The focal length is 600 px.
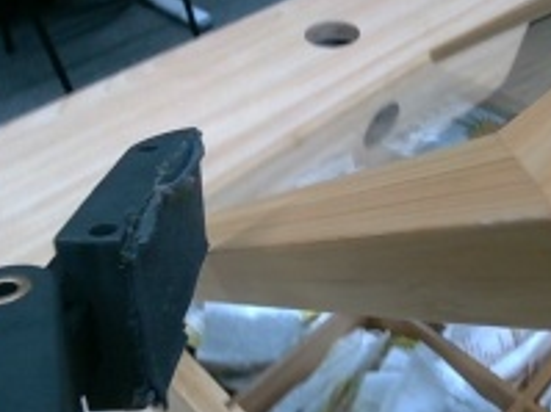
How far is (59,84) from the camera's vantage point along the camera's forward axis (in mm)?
1841

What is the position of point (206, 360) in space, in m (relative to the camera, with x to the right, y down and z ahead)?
(-0.025, 0.057, 0.225)

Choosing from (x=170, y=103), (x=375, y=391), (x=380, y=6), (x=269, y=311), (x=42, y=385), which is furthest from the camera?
(x=380, y=6)

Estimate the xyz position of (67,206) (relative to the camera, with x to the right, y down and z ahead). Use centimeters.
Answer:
(-13.2, 0.0, 39.8)

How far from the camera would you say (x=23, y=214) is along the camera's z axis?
0.396 m

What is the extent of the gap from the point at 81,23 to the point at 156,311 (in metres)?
2.238

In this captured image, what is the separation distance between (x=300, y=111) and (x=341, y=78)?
56mm

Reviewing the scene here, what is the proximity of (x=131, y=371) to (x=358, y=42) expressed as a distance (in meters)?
0.477

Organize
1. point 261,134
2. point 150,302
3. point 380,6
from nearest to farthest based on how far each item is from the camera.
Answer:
point 150,302, point 261,134, point 380,6

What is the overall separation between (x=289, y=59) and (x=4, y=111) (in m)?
1.463

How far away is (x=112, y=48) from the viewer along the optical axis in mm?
1982

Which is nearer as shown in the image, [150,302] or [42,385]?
[42,385]

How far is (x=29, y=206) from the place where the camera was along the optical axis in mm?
401

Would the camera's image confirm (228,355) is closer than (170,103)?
Yes

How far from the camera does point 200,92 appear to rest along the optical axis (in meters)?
0.482

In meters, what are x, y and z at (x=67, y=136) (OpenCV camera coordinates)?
(-0.151, -0.051, 0.454)

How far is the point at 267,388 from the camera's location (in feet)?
0.686

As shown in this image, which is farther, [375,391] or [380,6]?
[380,6]

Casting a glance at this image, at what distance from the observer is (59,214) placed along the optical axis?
0.393 metres

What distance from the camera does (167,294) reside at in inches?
3.58

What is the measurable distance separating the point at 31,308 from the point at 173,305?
0.024 m

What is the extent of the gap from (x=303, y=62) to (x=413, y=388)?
35.4 centimetres

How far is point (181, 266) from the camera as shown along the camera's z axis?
0.096m
